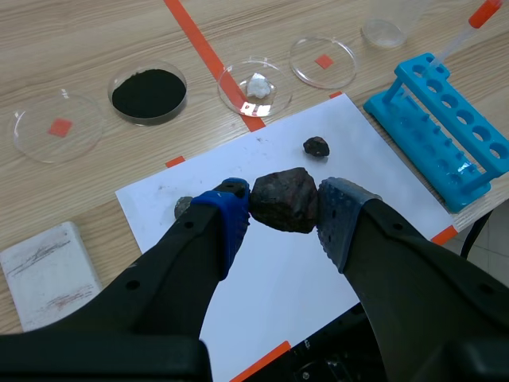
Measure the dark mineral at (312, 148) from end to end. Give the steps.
Physical size ≈ 2.5 cm
Endpoints: (304, 150), (327, 145)
Apparent size = √((327 - 304)² + (150 - 145)²) = 24 px
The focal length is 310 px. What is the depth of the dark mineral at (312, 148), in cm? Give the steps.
Distance = focal length · physical size / apparent size = 310 · 2.5 / 24 = 32.3 cm
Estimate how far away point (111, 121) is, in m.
0.343
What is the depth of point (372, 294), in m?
0.107
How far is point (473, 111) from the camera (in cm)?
30.5
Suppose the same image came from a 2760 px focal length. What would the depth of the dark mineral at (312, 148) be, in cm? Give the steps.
Distance = focal length · physical size / apparent size = 2760 · 2.5 / 24 = 287.5 cm
